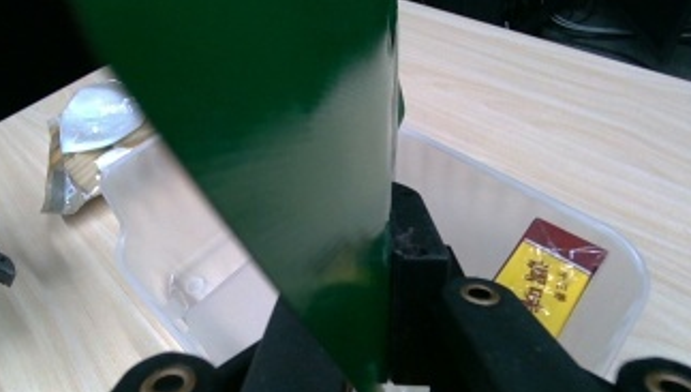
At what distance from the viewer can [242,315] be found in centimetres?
27.9

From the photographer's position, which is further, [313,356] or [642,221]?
[642,221]

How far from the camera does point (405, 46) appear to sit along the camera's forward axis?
17.95 inches

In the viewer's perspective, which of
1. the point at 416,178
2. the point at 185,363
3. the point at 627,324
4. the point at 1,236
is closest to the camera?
the point at 185,363

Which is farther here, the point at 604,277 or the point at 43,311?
the point at 43,311

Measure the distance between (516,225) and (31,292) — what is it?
0.312m

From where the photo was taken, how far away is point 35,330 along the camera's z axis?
0.946ft

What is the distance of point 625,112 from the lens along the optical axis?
363mm

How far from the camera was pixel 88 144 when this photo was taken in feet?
1.214

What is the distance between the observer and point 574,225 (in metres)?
0.195

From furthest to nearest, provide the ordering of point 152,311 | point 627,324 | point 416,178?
point 152,311, point 416,178, point 627,324

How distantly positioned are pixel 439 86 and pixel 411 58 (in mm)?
51

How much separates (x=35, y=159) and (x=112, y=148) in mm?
88

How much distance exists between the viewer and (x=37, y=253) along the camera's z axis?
33.1 centimetres

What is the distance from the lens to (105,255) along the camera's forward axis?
1.058 ft

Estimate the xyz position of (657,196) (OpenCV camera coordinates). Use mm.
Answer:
(203, 0, 310)

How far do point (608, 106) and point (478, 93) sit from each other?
0.324 ft

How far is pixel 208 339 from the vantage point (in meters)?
0.271

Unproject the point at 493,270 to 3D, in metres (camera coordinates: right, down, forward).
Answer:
(0.075, 0.038, 0.243)

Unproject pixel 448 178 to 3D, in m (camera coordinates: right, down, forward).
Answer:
(0.050, -0.009, 0.232)

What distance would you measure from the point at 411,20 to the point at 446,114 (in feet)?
0.515

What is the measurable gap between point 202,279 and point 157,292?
0.094 ft

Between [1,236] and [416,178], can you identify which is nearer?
[416,178]
